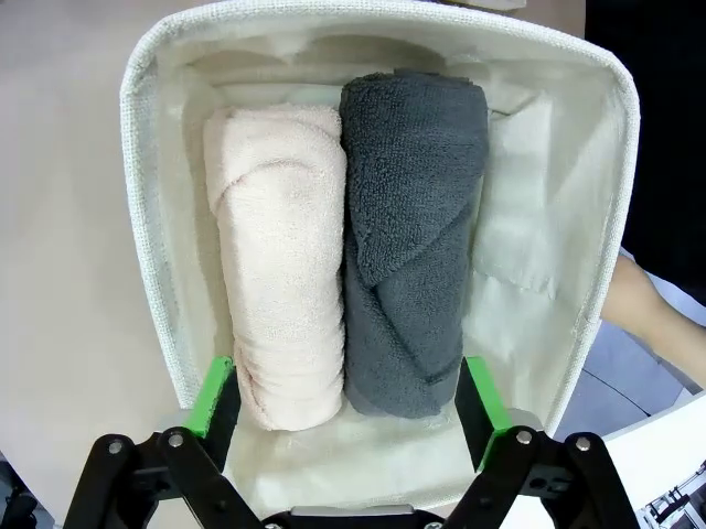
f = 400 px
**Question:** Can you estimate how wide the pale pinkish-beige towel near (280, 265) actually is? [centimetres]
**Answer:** approx. 6.0 centimetres

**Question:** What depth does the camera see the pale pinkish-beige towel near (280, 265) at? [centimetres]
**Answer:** approx. 19.0 centimetres

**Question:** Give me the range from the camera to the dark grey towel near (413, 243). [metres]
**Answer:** approx. 0.201 metres

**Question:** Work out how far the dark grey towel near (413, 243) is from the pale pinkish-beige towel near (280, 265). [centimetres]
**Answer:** approx. 6.7 centimetres

